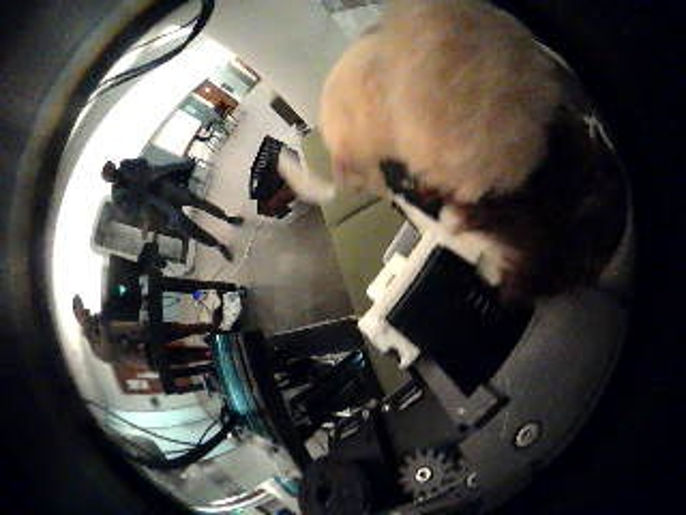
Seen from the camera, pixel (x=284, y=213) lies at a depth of 4ft.
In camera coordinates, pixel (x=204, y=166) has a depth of 12ft.
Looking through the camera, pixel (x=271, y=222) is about 5ft away.
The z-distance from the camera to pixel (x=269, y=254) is 5ft.
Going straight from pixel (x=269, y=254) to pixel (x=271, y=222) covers 1ft.
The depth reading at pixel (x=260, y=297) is 4ft.
